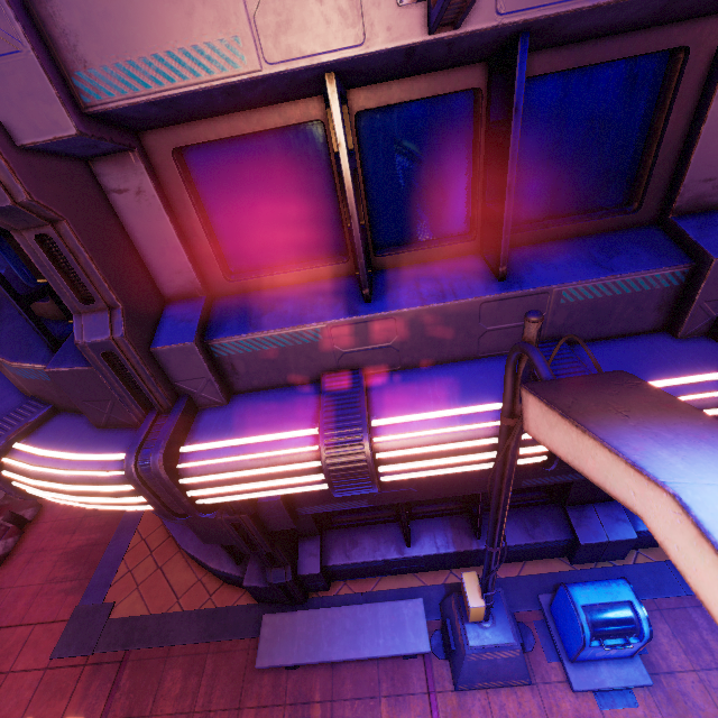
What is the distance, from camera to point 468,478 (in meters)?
4.61

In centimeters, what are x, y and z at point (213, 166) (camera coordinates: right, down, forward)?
(-120, -159, 296)

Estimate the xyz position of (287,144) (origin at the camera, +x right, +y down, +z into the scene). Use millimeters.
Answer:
(-572, -1725, 2883)

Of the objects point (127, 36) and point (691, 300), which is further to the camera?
point (691, 300)

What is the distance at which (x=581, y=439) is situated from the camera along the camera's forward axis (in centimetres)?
111

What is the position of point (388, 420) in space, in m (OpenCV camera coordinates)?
(0.25, 0.50, 2.96)

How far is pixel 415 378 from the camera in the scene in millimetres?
3326

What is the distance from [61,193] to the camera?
2371 millimetres

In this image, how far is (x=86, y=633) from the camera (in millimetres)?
6402

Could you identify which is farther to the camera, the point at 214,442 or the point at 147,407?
the point at 147,407

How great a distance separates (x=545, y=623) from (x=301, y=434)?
5.39 meters

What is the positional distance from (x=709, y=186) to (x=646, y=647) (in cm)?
606

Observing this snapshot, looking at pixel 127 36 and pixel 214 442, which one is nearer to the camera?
pixel 127 36

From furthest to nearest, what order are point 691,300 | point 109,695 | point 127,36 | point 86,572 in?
point 86,572
point 109,695
point 691,300
point 127,36

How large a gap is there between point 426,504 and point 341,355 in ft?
13.7

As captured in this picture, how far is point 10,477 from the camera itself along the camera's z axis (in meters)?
3.48

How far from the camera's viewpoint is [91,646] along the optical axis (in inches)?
245

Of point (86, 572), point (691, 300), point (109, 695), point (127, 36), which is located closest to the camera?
point (127, 36)

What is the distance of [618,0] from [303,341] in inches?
114

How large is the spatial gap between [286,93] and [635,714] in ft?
25.8

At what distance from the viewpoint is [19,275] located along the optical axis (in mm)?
4008

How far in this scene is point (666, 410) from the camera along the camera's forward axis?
1107 mm

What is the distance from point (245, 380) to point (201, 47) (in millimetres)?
2443
